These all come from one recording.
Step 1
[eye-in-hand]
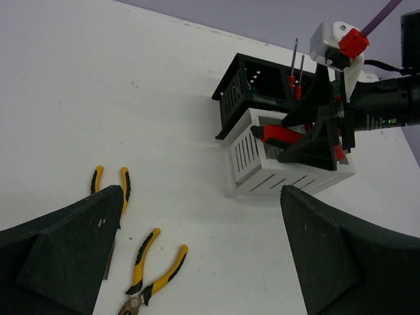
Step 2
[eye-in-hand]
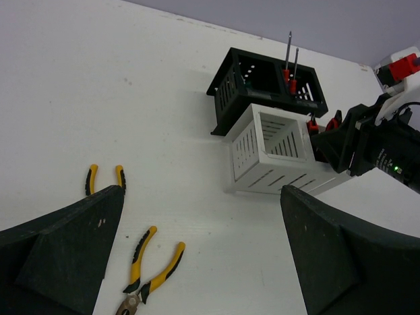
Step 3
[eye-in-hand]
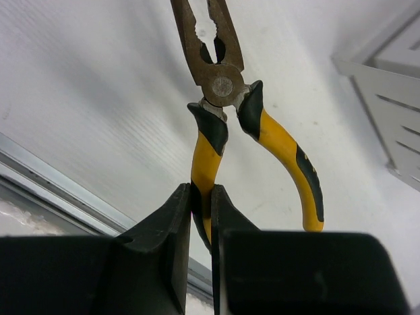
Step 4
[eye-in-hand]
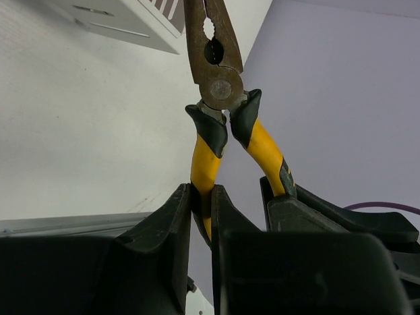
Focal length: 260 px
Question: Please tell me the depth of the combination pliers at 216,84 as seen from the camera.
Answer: ~113 mm

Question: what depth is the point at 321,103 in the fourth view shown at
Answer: ~695 mm

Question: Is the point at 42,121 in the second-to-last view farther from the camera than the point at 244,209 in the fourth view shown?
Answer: No

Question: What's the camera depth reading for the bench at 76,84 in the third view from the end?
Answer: ~468 mm

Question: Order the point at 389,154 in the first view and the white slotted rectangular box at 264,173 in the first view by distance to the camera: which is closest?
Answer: The white slotted rectangular box at 264,173 in the first view

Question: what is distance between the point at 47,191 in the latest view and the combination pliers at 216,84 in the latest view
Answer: ~316 mm

